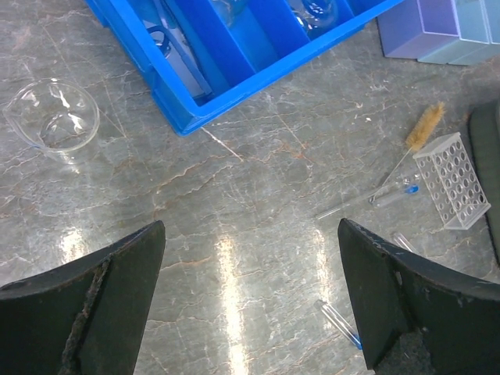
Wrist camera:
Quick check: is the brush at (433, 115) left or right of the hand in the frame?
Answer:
Right.
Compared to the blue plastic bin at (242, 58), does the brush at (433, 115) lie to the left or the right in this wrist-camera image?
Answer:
Right.
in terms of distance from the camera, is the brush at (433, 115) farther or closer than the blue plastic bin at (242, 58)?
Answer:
Farther.
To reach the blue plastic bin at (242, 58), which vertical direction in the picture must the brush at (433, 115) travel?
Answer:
Up.
